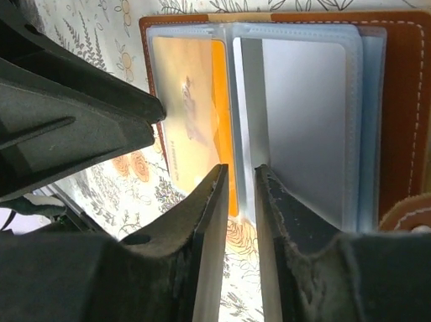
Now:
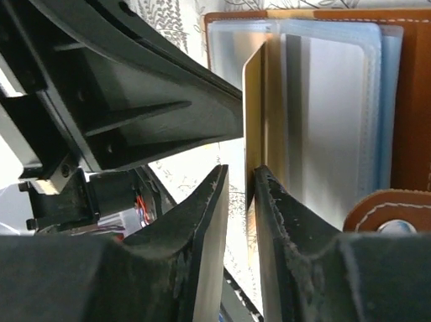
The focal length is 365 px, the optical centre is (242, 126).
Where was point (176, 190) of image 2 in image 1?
[120, 232]
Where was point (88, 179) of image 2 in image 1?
hidden
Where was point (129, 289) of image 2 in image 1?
on the gripper
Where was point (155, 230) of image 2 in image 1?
on the gripper
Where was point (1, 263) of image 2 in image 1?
on the gripper
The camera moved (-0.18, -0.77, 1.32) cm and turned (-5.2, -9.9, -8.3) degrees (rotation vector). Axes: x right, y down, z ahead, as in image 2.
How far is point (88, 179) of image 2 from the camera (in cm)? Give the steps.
Same point in image 1: hidden, so can't triangulate
Depth ~ 50.0 cm
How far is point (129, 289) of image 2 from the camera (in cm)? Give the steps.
Same point in image 1: it moves with the camera, so can't triangulate
Depth ~ 3.7 cm
